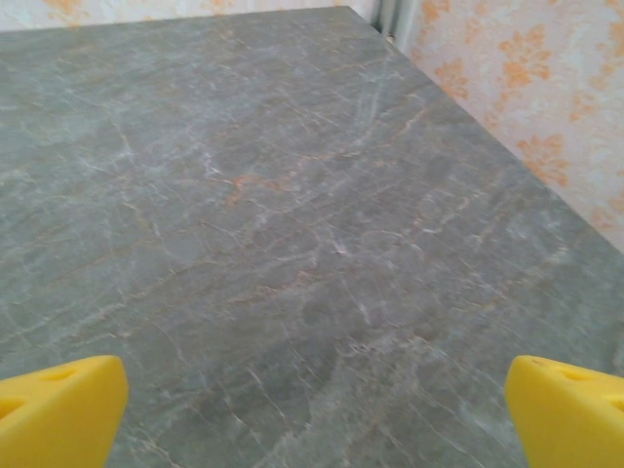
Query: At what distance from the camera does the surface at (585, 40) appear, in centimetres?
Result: 27.1 cm
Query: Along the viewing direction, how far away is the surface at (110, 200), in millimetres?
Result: 230 mm
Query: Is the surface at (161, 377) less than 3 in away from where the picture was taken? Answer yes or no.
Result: No
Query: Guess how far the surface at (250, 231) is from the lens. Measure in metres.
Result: 0.224 m
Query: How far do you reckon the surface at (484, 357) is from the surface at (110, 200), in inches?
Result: 8.9 in
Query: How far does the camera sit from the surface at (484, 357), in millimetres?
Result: 186 mm
